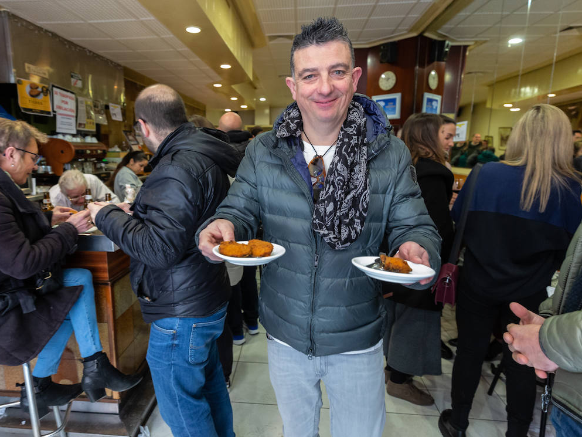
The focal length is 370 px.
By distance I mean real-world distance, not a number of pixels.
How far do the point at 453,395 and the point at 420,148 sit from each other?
1.44 metres

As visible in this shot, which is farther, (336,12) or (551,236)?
(336,12)

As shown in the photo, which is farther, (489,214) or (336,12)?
(336,12)

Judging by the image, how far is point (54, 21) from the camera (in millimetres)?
3809

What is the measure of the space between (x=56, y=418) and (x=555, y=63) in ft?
29.4

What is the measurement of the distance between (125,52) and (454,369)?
18.2 ft

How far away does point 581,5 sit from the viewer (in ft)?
16.6

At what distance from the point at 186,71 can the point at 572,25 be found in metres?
6.02

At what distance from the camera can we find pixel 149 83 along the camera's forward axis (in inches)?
288

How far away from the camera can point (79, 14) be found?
3.66 metres

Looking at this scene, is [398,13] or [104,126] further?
[104,126]

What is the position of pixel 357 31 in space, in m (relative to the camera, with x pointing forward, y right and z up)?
(5.44, 0.95, 2.73)

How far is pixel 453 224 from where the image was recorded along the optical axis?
2.40 m

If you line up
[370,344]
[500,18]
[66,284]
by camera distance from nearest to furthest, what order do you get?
1. [370,344]
2. [66,284]
3. [500,18]

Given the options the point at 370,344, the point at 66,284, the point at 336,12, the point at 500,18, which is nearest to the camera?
the point at 370,344

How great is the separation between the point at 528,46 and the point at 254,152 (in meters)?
7.42

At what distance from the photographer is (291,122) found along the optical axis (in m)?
1.32

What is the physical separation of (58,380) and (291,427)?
1560 millimetres

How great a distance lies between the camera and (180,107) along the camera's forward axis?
162cm

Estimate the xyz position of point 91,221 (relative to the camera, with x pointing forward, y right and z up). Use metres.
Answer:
(1.99, -1.14, -0.02)

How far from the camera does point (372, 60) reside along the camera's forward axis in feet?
20.4

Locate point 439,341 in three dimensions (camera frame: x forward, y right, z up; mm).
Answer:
(2471, 950, -795)

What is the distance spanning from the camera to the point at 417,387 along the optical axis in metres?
2.62
